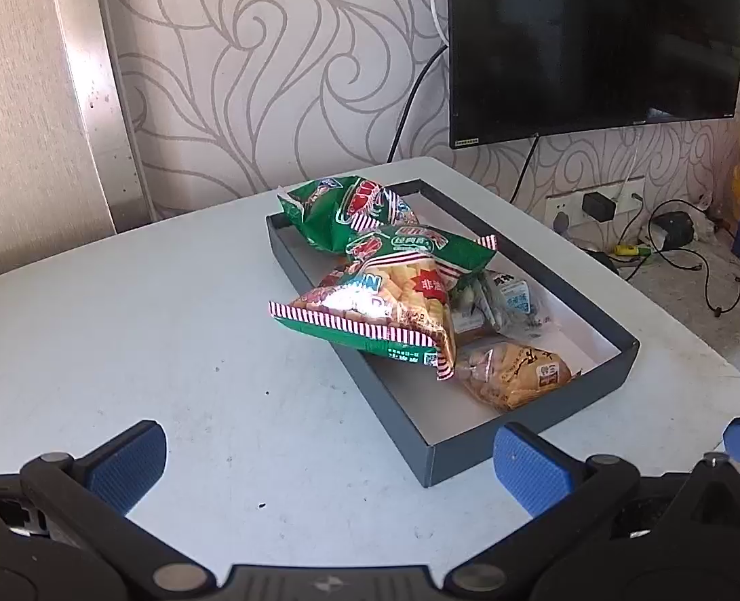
<question>If I'm looking through this camera, how far away is the surface at column 396, row 132?</question>
<answer>0.784 m</answer>
<question>If I'm looking through this camera, how far away is the surface at column 528, row 267?</question>
<answer>0.404 m</answer>
<question>If I'm looking through this camera, how far away is the surface at column 469, row 409?</question>
<answer>0.325 m</answer>
<question>If I'm looking through this camera, how far away is the surface at column 208, row 334?</question>
<answer>0.402 m</answer>
<question>If I'm looking through this camera, how far away is the surface at column 481, row 99?</question>
<answer>0.715 m</answer>
